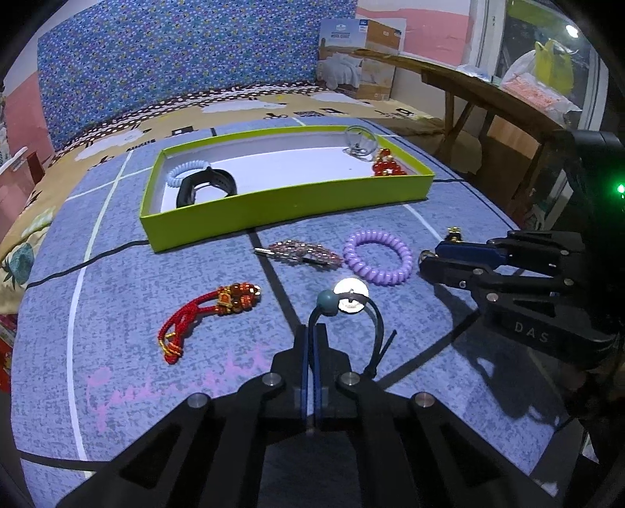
**Question:** Less than 4.6 centimeters from the camera: is that where the surface at x=202, y=373 is? Write 1 for yes and 0 for no.
**Answer:** 0

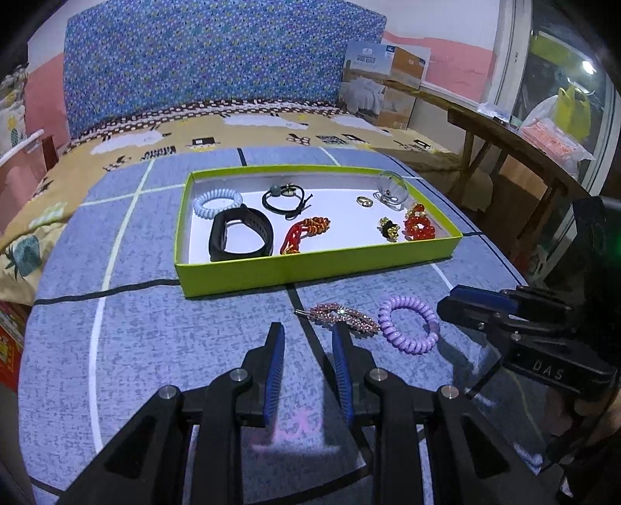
**Question:** Less than 50 centimeters from the camera: is that where the surface at x=204, y=244 is? Write 1 for yes and 0 for no.
**Answer:** 1

